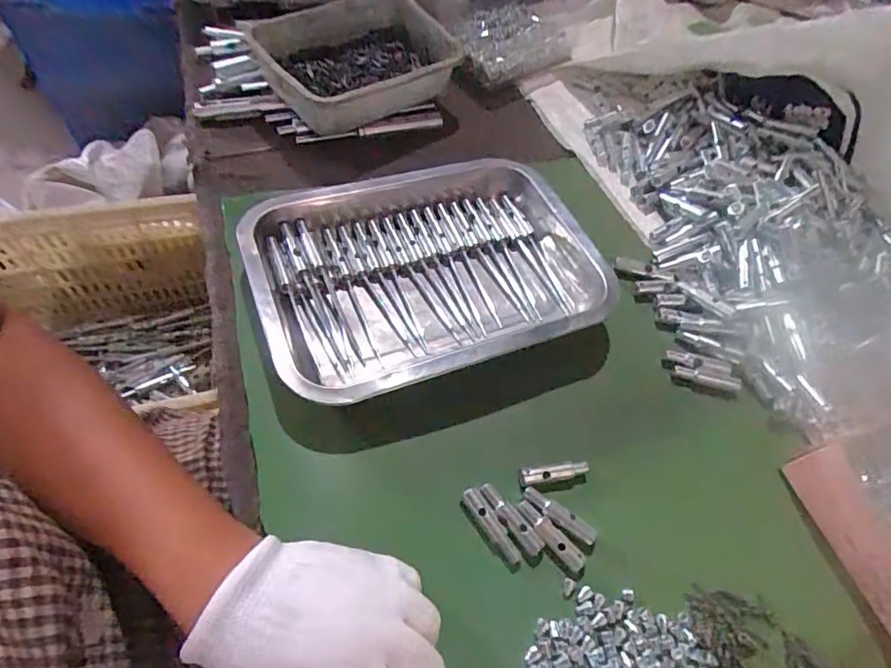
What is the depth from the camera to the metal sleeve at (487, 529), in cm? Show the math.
Opposite edges: (464, 491), (518, 568)
True span across the line of sight ≈ 5.9 cm
Apparent span = sqrt((518 - 464)^2 + (568 - 491)^2) = 94 px
Focal length ≈ 540 px
Depth = focal length * true span / apparent span = 540 * 5.9 / 94 = 33.9 cm
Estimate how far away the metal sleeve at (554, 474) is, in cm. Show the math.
Opposite edges: (518, 478), (589, 470)
True span across the line of sight ≈ 4.7 cm
Apparent span = sqrt((589 - 518)^2 + (478 - 470)^2) = 71 px
Depth = focal length * true span / apparent span = 540 * 4.7 / 71 = 35.7 cm
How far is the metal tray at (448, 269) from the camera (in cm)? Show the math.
Opposite edges: (255, 322), (576, 220)
True span across the line of sight ≈ 26.0 cm
Apparent span = sqrt((576 - 255)^2 + (322 - 220)^2) = 337 px
Depth = focal length * true span / apparent span = 540 * 26.0 / 337 = 41.7 cm
